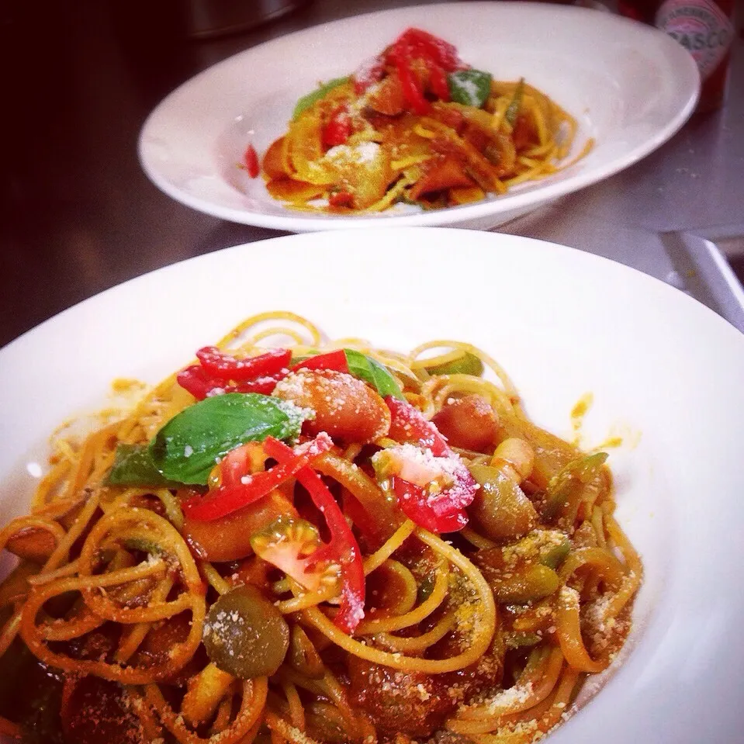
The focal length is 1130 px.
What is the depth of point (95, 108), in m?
0.711
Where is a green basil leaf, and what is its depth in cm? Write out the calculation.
Pixel: (219, 433)
Opposite edges: (153, 458), (292, 405)
Span in pixels = √((292 − 153)² + (458 − 405)²) = 149 px
Actual span ≈ 4.1 cm
Distance = focal length × actual span ÷ span in pixels = 1130 × 4.1 ÷ 149 = 31.1 cm
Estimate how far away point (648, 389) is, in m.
0.327
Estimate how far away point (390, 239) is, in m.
0.389
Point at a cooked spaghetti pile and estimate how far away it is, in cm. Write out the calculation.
Pixel: (415, 136)
Opposite edges: (247, 154), (571, 117)
Span in pixels = √((571 − 247)² + (154 − 117)²) = 326 px
Actual span ≈ 14.9 cm
Distance = focal length × actual span ÷ span in pixels = 1130 × 14.9 ÷ 326 = 51.6 cm
